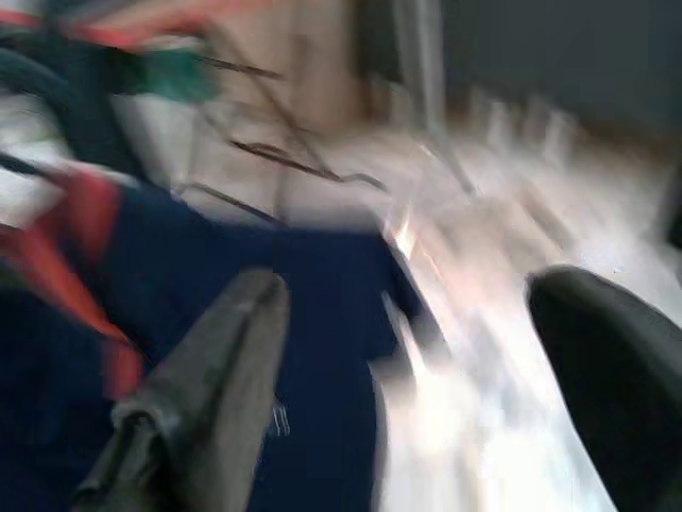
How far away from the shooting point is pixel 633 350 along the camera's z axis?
0.223 feet

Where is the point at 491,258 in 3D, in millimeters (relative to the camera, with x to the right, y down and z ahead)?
(385, 15, 1098)

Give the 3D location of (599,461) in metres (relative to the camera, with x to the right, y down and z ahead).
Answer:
(0.047, 0.038, 0.079)

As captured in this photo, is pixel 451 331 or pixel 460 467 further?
pixel 451 331

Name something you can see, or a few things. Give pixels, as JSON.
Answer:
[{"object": "cloth", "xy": [308, 289]}]

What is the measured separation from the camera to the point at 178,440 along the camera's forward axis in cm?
6.9

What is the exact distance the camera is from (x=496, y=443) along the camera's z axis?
780 mm

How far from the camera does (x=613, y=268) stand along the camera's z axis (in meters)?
1.028

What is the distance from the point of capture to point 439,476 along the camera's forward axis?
0.753 metres

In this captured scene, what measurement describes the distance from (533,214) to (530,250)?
0.498 ft

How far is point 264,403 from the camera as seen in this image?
0.081 meters

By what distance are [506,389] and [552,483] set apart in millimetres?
175

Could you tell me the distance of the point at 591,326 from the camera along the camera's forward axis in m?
0.078

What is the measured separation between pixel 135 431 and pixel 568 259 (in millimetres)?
1164

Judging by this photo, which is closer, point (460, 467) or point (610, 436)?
point (610, 436)

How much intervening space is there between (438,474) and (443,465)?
0.018 m

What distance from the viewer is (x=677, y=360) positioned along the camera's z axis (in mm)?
64

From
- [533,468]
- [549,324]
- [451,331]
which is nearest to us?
[549,324]
